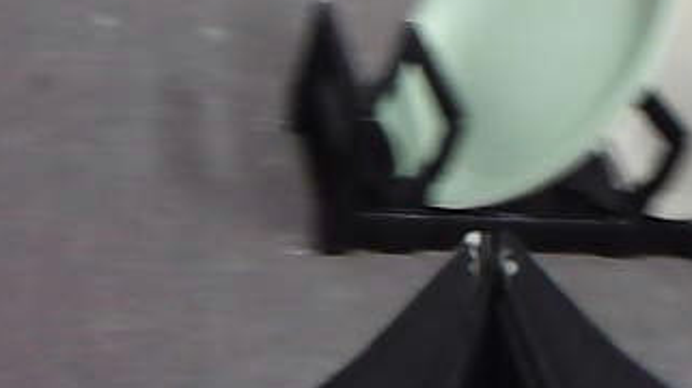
Operator: What forward distance along the approach axis separates the fingertips from the plate rack at column 410, row 231?
Robot: I'd say 32.1 cm.
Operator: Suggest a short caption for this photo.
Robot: Plates in a black rack
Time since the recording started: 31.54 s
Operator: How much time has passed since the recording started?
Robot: 31.54 s
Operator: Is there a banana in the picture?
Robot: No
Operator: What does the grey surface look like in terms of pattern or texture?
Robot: It looks blurry and mottled, with faint lighter and darker patches.
